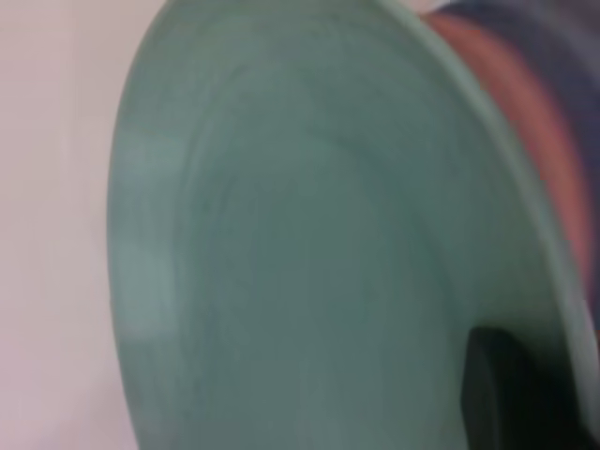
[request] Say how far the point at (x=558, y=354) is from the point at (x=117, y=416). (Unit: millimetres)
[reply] 323
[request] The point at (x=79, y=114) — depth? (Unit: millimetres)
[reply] 355
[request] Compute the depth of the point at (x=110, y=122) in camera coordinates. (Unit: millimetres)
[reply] 361
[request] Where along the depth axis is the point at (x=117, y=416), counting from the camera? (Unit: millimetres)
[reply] 374
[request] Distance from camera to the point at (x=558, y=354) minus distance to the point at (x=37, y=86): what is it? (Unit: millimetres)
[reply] -231
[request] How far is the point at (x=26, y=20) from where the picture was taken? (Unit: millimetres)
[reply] 344
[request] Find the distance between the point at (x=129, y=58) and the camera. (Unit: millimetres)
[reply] 362
